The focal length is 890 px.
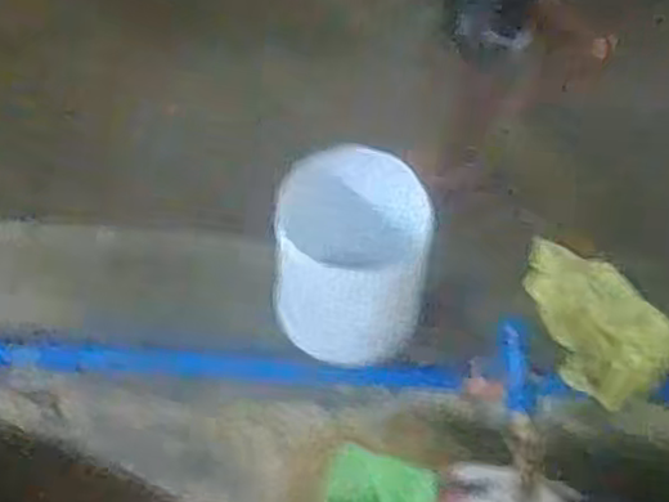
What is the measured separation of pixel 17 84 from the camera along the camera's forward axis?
2.594 meters

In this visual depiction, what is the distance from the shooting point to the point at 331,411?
109.8 centimetres

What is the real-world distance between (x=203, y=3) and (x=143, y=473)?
6.075 ft

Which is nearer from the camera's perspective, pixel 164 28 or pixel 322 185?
pixel 322 185

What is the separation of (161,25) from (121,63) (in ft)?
0.551

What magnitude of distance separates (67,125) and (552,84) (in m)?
1.529

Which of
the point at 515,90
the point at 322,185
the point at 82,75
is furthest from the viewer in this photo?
the point at 82,75

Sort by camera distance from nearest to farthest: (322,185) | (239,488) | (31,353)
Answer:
1. (322,185)
2. (31,353)
3. (239,488)

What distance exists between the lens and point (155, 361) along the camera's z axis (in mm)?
1189

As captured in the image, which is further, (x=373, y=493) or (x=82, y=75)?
(x=82, y=75)

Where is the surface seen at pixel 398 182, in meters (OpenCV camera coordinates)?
(0.062, -0.067, 0.858)

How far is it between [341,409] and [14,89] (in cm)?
188.7

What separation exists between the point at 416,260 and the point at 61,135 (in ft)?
6.708

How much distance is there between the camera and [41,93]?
2.635 m

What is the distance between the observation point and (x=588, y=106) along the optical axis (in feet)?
5.970

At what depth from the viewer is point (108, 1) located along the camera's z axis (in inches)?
103.59

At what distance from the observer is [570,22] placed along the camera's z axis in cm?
174.1

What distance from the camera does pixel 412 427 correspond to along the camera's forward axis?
105.2 cm

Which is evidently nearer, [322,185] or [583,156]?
[322,185]

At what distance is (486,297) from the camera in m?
1.917

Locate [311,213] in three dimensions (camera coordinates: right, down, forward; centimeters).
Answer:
(-2.2, -3.7, 87.2)

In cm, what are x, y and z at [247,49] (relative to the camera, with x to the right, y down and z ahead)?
(-27.5, -63.8, 281.9)

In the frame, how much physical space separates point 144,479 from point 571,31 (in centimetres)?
116.8
